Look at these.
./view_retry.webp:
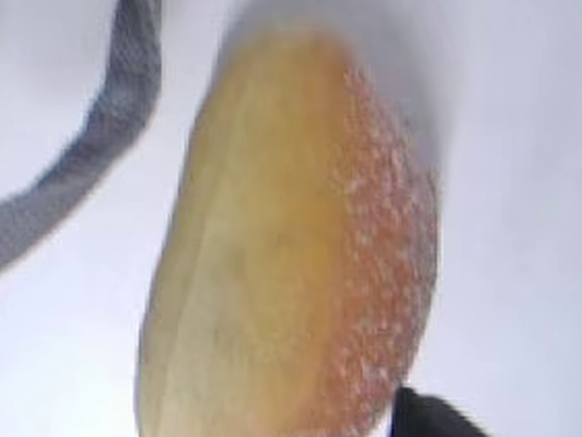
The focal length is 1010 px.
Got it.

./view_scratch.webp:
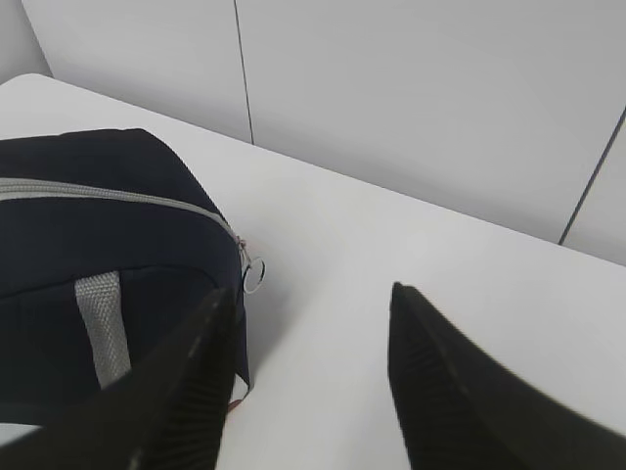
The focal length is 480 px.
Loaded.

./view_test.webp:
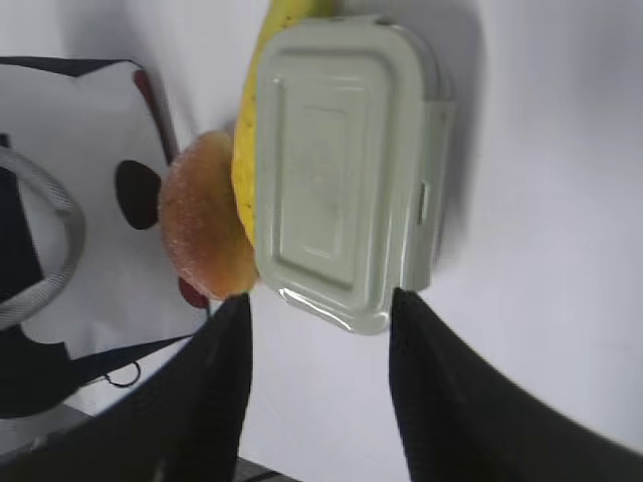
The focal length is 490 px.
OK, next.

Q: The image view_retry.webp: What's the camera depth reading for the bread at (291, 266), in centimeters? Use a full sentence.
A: The bread at (291, 266) is at a depth of 21.6 centimeters.
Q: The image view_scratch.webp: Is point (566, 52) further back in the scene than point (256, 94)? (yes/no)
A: no
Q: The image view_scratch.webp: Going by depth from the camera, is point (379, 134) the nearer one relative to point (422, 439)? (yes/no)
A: no
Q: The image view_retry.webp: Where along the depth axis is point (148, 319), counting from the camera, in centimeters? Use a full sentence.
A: The z-distance from the camera to point (148, 319) is 22.9 centimeters.
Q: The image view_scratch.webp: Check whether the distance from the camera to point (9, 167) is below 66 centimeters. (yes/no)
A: yes
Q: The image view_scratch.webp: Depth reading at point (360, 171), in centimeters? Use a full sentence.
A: From the lens, point (360, 171) is about 61.3 centimeters away.
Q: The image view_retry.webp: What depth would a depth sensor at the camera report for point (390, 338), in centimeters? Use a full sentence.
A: The distance from the camera to point (390, 338) comes out to 22.1 centimeters.
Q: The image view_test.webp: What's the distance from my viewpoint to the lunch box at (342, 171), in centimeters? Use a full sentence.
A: The photo places the lunch box at (342, 171) at a depth of 23.1 centimeters.
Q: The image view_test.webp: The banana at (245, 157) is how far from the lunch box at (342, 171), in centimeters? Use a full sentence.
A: The lunch box at (342, 171) and the banana at (245, 157) sit about 9.5 centimeters from each other.
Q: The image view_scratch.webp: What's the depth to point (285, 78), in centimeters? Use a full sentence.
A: The z-distance from the camera to point (285, 78) is 58.1 centimeters.
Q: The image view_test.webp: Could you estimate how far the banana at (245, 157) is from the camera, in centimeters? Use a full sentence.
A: From the lens, the banana at (245, 157) is about 30.6 centimeters away.
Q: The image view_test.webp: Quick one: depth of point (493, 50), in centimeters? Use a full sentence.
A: Point (493, 50) sits 23.7 centimeters from the camera.
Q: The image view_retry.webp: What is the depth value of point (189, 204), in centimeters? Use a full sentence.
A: Point (189, 204) appears at a camera distance of 22.4 centimeters.
